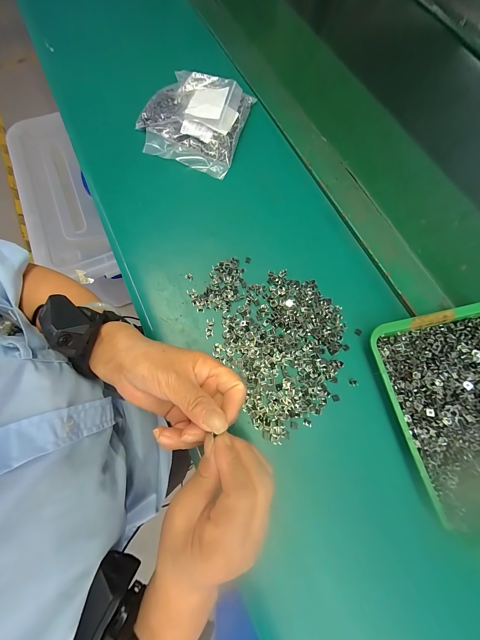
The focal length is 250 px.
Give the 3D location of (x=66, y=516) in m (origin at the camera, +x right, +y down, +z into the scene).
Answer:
(-0.131, 0.143, 0.192)

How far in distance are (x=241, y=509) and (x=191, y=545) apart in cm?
4.3

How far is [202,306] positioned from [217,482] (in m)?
0.17

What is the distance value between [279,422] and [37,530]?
0.676ft

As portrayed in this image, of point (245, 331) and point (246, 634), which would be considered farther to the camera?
point (246, 634)

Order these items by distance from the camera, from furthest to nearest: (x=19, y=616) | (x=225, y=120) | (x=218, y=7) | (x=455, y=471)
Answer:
(x=218, y=7) > (x=225, y=120) > (x=455, y=471) > (x=19, y=616)

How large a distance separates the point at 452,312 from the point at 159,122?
1.474 feet

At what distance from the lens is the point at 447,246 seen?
1.206 feet

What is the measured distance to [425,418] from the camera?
285mm

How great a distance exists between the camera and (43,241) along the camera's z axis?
0.65 m

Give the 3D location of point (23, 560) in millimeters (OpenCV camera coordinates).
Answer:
(-136, 147, 162)

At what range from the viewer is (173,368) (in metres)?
0.21

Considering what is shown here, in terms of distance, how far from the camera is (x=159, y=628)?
0.20m

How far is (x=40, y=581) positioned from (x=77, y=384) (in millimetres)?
130

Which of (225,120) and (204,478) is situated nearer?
(204,478)

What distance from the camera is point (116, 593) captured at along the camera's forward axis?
19.9 cm

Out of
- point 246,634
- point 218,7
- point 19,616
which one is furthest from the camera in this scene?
point 246,634

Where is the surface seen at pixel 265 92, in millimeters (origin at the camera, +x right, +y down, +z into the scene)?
(72, -697, 710)

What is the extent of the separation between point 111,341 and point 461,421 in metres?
0.36

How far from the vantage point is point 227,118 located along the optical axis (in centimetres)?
33.3

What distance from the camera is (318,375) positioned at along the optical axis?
0.966 ft

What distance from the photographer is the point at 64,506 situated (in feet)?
0.64

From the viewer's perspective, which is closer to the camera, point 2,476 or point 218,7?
point 2,476
